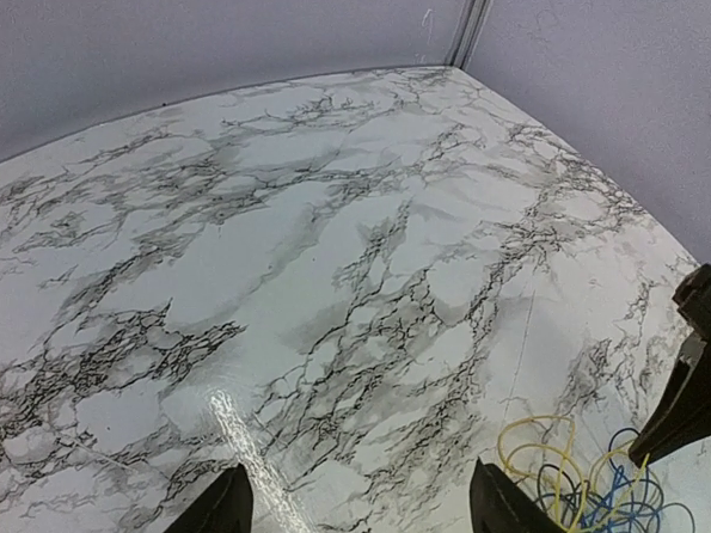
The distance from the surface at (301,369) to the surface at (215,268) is 0.101 meters.
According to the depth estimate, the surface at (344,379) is 0.247 meters from the camera.
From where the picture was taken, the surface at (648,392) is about 0.277 meters away.
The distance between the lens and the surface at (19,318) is 0.222 meters.
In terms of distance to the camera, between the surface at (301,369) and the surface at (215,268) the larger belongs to the surface at (215,268).
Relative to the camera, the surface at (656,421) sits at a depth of 0.173 meters.
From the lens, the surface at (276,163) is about 0.378 meters away.
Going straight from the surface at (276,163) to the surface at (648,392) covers 0.405 meters.
